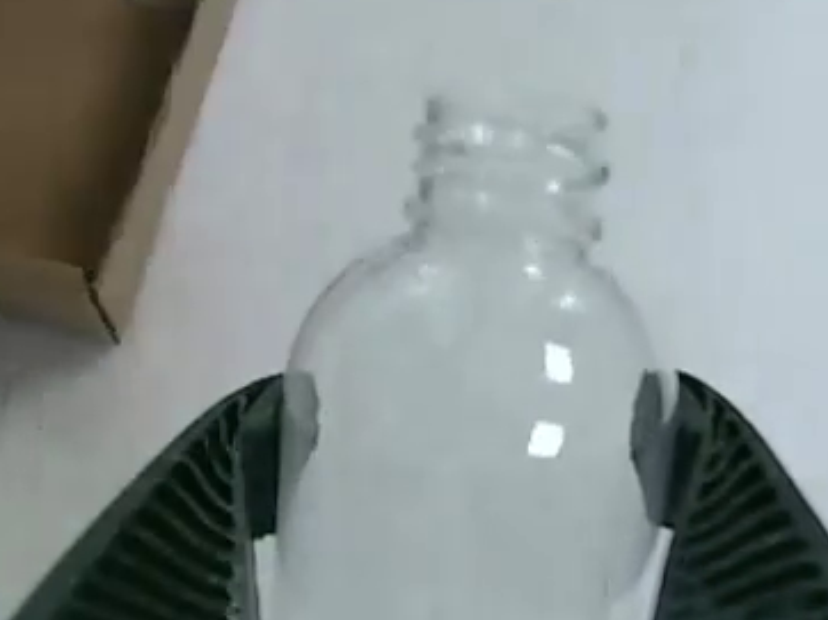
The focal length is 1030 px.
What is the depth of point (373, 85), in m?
0.331
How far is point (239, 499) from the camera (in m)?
0.112
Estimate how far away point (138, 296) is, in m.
0.295
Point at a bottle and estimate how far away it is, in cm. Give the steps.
Pixel: (476, 387)
Edges: (281, 467), (649, 489)
Size in pixels = √((649 - 281)² + (489 - 467)²) = 369 px
Real size ≈ 4.4 cm
Depth = focal length · real size / size in pixels = 1030 · 4.4 / 369 = 12.3 cm
